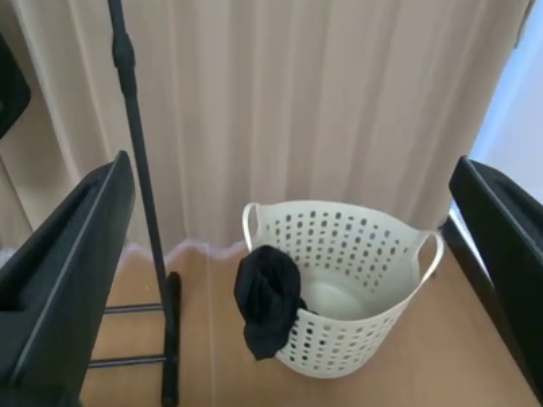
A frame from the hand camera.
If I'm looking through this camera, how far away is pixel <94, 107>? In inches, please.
About 42.5 inches
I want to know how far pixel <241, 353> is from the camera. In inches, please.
About 47.4 inches
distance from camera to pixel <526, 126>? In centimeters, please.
About 114.7 centimeters
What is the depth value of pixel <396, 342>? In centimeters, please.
About 124.2 centimeters
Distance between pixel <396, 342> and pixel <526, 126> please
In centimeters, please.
About 68.3 centimeters
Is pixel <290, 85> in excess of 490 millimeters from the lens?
Yes
